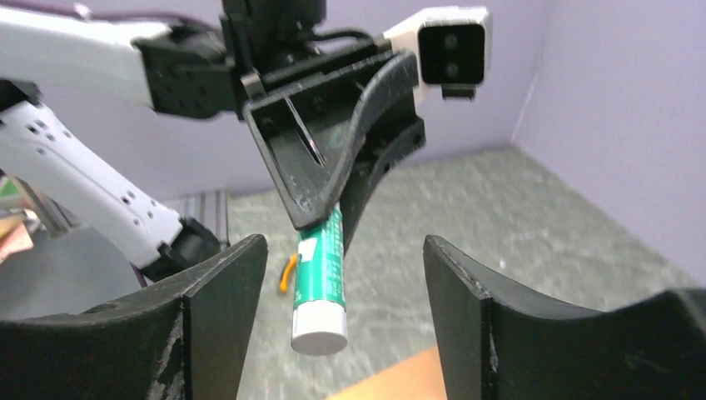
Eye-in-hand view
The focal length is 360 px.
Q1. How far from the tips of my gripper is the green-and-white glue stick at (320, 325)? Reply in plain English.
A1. The green-and-white glue stick sits 3.9 centimeters from the gripper's fingertips.

